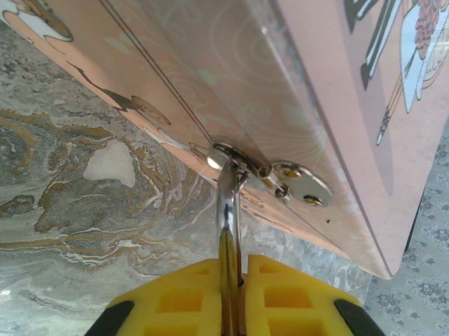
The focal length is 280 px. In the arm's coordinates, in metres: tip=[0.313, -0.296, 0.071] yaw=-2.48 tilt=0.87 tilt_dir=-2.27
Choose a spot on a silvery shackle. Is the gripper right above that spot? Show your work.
Silvery shackle: pixel (228, 210)
Where the gripper would land: (145, 223)
Offset right in the picture ≈ -0.012 m (measured in the arm's xy plane; from this camera angle, the point appears right of the landing spot)
Offset up in the picture ≈ 0.030 m
Picture right, in the arm's axes = (cos(yaw), sin(yaw)) = (cos(-2.48), sin(-2.48)) = (-0.789, -0.614)
Picture up, in the arm's axes = (-sin(yaw), cos(yaw)) = (0.614, -0.789)
Move = offset right × picture right + offset up × picture up = -0.012 × (-0.789, -0.614) + 0.030 × (0.614, -0.789) = (0.028, -0.016) m
Goal = tip + move = (0.313, -0.296) + (0.028, -0.016) = (0.341, -0.312) m
Length of the move = √(0.028² + (-0.016)²) = 0.032 m
Lined up (within 0.02 m)? 0.032 ≥ 0.02, so no
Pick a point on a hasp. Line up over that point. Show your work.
Hasp: pixel (281, 178)
Where the gripper would land: (145, 223)
Offset right in the picture ≈ 0.006 m
Offset up in the picture ≈ 0.035 m
Picture right, in the arm's axes = (cos(yaw), sin(yaw)) = (cos(-2.48), sin(-2.48)) = (-0.789, -0.614)
Picture up, in the arm's axes = (-sin(yaw), cos(yaw)) = (0.614, -0.789)
Move = offset right × picture right + offset up × picture up = 0.006 × (-0.789, -0.614) + 0.035 × (0.614, -0.789) = (0.017, -0.031) m
Goal = tip + move = (0.313, -0.296) + (0.017, -0.031) = (0.330, -0.327) m
Length of the move = √(0.017² + (-0.031)²) = 0.035 m
Already lined up (within 0.02 m)? 0.035 ≥ 0.02, so no
